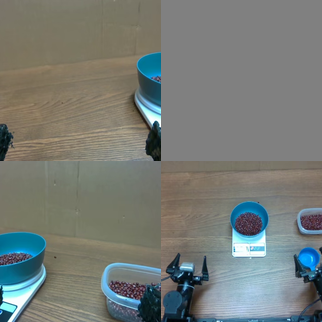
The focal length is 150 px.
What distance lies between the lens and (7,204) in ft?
2.21

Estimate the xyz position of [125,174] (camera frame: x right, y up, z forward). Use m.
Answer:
(0.159, 0.239, 0.518)

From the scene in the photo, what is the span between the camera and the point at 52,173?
57.4 centimetres

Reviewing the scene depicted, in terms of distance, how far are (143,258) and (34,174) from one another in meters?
0.54

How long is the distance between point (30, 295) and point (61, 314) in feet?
0.26

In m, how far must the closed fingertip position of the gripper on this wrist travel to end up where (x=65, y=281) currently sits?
0.30

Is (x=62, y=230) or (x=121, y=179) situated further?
(x=62, y=230)

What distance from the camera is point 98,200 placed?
0.57 metres

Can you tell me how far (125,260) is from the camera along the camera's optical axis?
49.5 centimetres

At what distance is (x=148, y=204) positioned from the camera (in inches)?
21.22

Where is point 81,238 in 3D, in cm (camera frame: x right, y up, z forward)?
(0.6, 1.5, 65.0)

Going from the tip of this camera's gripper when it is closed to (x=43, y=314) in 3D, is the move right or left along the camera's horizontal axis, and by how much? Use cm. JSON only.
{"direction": "left", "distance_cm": 6.9}

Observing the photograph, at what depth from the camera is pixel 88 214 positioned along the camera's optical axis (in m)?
0.60

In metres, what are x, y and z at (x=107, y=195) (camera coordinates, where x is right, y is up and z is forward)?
(0.103, 0.177, 0.558)

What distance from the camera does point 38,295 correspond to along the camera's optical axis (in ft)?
1.09

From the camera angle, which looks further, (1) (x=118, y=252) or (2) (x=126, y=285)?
(1) (x=118, y=252)

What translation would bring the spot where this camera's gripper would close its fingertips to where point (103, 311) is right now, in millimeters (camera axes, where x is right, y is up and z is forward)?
(54, -112, 210)

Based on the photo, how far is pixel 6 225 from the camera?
2.373 feet

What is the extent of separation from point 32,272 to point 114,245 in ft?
1.25

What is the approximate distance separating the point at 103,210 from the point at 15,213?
421 millimetres

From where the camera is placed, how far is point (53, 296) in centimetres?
33.1

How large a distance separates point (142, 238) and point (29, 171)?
0.54 m

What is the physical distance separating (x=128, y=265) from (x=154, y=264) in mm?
198

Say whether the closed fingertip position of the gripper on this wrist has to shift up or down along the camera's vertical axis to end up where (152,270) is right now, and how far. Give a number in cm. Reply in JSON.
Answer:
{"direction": "down", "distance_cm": 2.9}

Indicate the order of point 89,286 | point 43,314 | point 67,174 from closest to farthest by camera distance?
1. point 43,314
2. point 89,286
3. point 67,174

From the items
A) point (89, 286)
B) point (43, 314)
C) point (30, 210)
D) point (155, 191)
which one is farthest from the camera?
point (30, 210)
